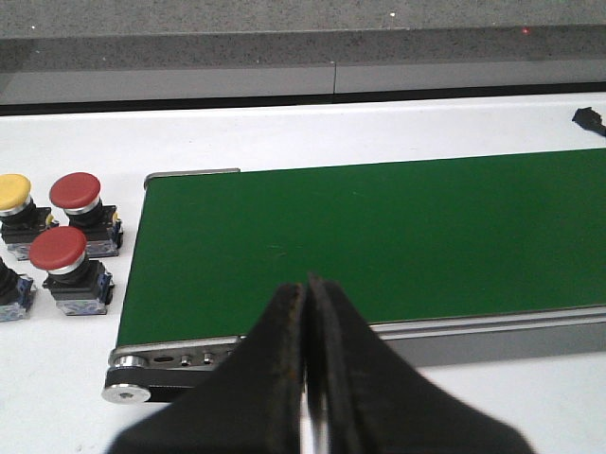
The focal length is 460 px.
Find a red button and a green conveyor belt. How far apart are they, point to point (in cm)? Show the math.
Red button: pixel (74, 191), depth ≈ 36.7 cm
Green conveyor belt: pixel (464, 236), depth ≈ 34.4 cm
Gap across the image ≈ 30.1 cm
Depth gap = 36.7 - 34.4 = 2.3 cm
Distance = sqrt(gap across the image^2 + depth gap^2) = sqrt(30.1^2 + 2.3^2) = 30.2 cm
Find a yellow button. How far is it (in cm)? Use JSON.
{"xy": [15, 186], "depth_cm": 36.9}
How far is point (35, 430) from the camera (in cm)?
31.6
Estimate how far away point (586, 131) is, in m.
0.54
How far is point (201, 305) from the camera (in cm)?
30.6
